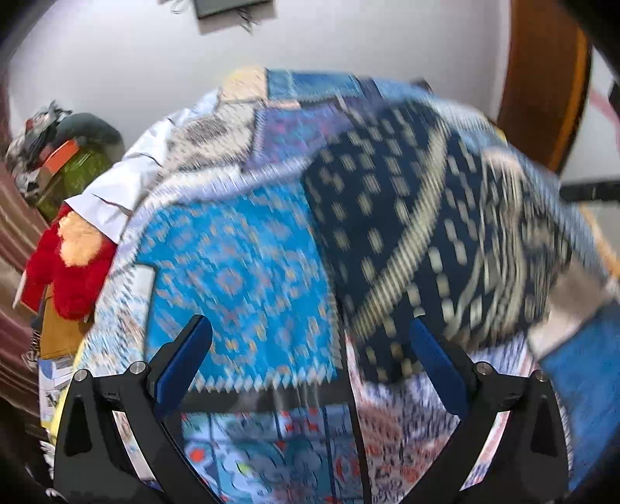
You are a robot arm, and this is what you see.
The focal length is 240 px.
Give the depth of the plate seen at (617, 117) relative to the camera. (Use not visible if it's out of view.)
not visible

In the actual world, the patchwork bedspread seen at (240, 271) is how far from the point at (229, 222)? (Use not visible if it's out of view.)
It's about 79mm.

